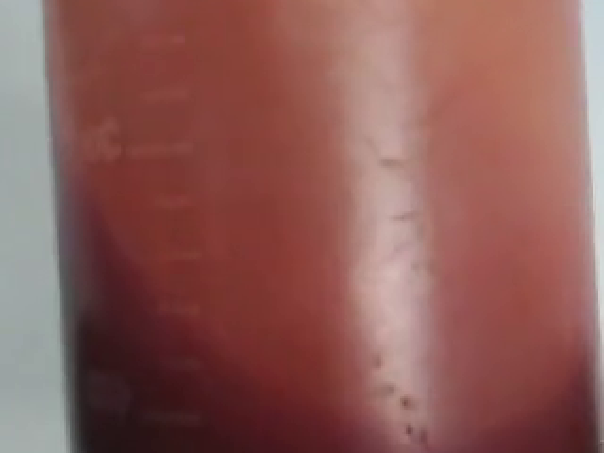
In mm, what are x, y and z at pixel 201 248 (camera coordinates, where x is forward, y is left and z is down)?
(89, 10, 2)

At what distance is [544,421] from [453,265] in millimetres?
19

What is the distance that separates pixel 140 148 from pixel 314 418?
31mm

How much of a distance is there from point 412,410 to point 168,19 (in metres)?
0.044

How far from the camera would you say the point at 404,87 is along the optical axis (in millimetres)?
88

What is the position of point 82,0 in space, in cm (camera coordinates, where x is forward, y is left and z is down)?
(9.7, 2.3, -2.4)

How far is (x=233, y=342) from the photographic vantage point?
0.289 feet

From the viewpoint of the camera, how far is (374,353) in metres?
0.087

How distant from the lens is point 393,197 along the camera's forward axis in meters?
0.088

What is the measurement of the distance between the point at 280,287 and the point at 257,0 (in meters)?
0.027

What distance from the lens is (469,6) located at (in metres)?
0.091

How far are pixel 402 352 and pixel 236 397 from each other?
0.64 inches

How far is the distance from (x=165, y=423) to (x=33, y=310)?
239mm

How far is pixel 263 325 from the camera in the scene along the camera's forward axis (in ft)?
0.287

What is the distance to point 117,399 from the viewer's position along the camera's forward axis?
3.71 inches

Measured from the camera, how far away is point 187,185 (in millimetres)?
90

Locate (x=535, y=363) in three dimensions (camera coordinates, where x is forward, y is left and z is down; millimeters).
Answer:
(94, -23, 14)

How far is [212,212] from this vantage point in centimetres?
8.9
